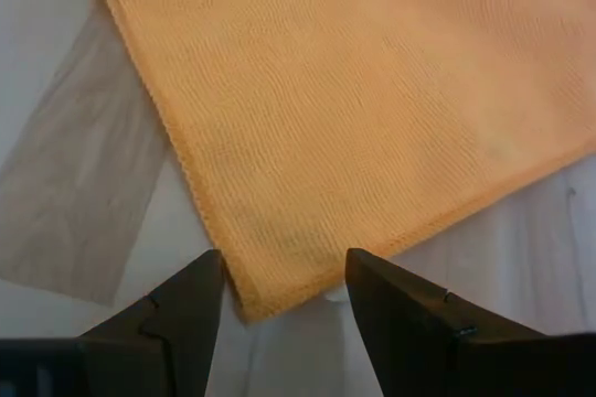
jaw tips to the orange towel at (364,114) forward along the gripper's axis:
4 cm
